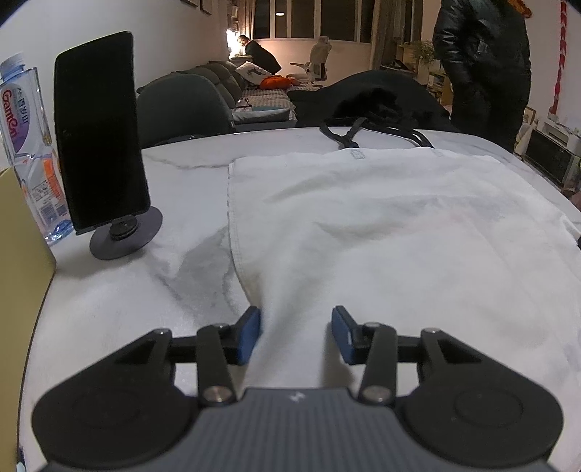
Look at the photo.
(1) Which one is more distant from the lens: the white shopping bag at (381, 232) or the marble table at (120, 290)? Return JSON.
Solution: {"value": "white shopping bag"}
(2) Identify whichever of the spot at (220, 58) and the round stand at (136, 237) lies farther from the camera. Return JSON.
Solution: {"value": "spot at (220, 58)"}
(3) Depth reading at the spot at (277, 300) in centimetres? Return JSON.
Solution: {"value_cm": 17.5}
